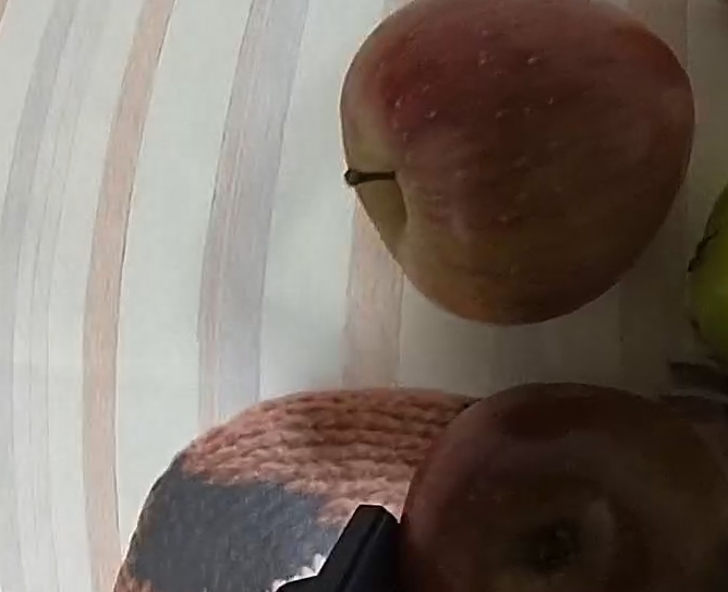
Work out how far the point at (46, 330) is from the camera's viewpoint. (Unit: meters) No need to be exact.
0.18 m.
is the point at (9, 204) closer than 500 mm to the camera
Yep.
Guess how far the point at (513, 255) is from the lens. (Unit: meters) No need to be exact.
0.10 m.
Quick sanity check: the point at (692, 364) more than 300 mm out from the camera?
Nope.
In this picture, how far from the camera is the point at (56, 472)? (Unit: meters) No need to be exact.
0.18 m.
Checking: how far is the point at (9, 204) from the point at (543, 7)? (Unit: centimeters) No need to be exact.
17 cm.
